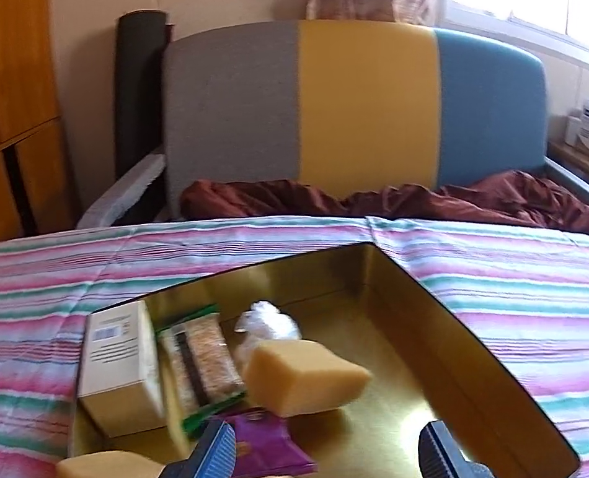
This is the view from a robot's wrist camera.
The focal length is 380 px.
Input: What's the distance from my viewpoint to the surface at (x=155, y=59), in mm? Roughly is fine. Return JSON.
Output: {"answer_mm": 1035}
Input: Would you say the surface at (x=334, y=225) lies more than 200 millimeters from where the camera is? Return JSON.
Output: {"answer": true}
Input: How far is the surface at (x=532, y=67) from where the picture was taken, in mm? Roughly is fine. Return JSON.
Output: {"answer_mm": 943}
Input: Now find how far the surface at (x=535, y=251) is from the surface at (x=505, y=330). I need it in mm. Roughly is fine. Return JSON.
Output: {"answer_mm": 217}
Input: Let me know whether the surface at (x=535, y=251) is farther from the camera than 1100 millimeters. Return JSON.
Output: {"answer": false}
